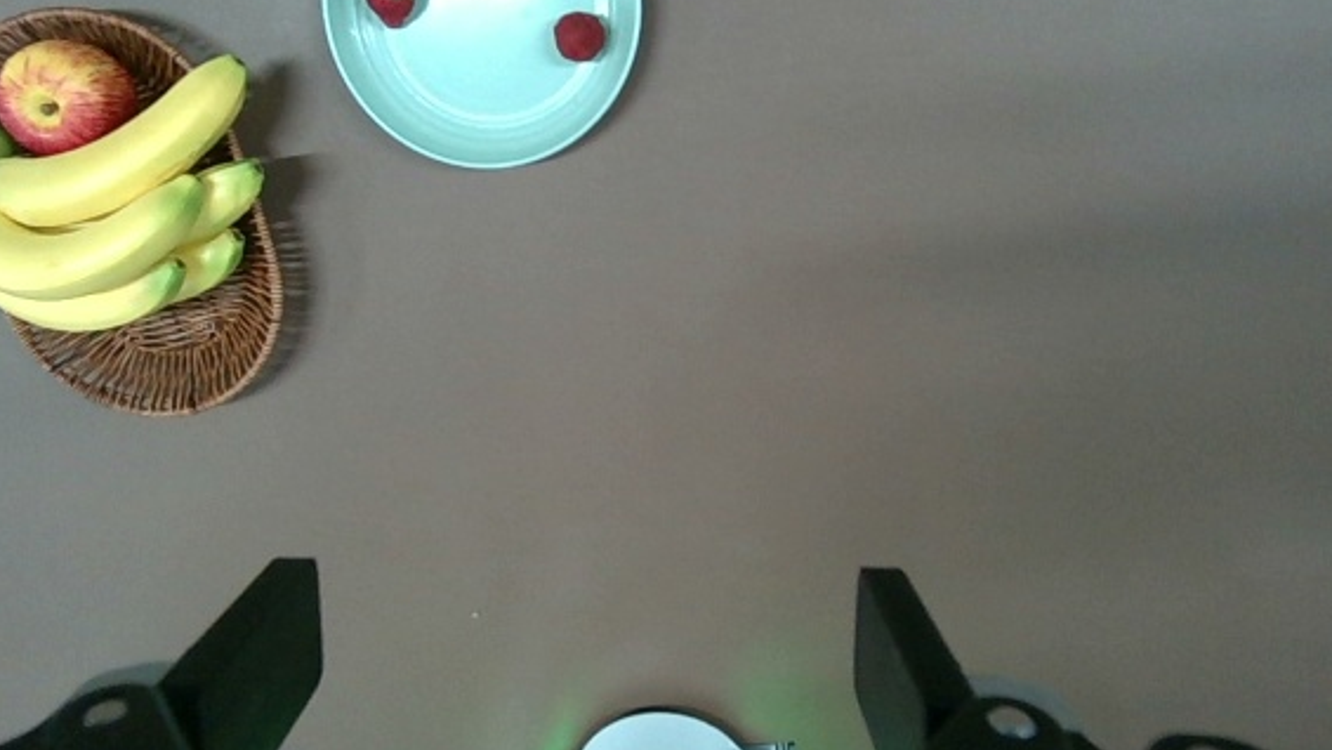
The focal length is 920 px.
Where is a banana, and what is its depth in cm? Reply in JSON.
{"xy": [86, 182], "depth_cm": 53.6}
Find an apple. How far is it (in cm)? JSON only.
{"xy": [64, 93], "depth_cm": 53.9}
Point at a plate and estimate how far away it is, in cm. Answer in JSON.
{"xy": [467, 86], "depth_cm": 58.9}
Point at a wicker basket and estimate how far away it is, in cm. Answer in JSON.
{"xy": [192, 357], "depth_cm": 64.7}
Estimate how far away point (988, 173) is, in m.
0.595
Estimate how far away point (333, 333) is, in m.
0.649
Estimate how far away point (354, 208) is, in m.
0.623
